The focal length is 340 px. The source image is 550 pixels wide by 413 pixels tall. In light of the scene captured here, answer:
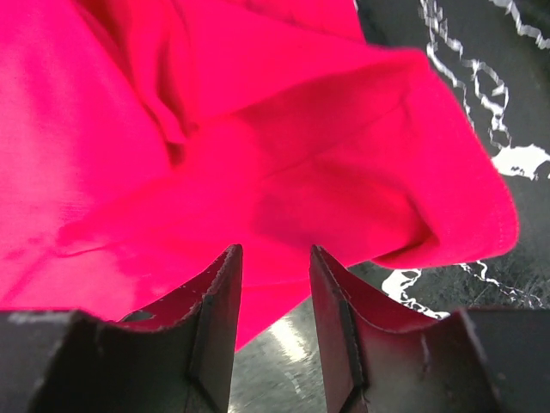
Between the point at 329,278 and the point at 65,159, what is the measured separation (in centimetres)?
16.1

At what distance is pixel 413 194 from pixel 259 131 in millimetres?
76

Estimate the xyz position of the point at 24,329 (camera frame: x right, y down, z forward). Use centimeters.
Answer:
(-2.5, 1.2, 3.3)

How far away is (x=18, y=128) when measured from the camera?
0.183 metres

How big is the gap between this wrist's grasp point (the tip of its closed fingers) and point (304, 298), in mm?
48

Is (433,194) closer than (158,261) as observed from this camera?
Yes

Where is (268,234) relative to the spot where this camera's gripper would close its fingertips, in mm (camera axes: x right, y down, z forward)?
(-3, -7, 22)

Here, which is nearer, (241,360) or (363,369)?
(363,369)

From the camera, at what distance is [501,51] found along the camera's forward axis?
151 mm

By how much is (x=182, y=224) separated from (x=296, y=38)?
0.106 meters

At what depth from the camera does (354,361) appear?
2.57 inches

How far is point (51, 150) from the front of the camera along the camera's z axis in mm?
182

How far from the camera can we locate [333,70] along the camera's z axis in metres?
0.148

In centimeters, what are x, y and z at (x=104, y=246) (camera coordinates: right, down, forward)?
(-9.7, 2.0, 18.7)

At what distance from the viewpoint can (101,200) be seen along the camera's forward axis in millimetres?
178

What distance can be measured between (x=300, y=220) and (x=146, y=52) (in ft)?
0.351

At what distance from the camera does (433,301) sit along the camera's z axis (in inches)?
7.05

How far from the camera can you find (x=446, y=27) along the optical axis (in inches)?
5.99

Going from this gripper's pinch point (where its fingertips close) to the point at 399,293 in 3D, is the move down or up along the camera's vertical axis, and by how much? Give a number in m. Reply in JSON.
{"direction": "down", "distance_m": 0.026}

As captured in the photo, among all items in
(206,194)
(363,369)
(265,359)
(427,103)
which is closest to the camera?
(363,369)

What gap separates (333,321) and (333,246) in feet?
0.264

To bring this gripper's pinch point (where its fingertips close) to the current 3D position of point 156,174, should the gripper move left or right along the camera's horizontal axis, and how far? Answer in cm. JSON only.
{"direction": "left", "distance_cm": 6.0}

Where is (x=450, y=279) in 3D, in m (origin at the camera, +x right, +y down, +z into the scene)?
(0.091, 0.036, 0.176)

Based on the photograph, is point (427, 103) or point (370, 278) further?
point (370, 278)

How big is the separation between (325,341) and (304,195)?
76mm

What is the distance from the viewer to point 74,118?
0.578ft

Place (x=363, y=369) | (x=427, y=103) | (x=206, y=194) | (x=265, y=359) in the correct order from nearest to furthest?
(x=363, y=369) < (x=427, y=103) < (x=206, y=194) < (x=265, y=359)
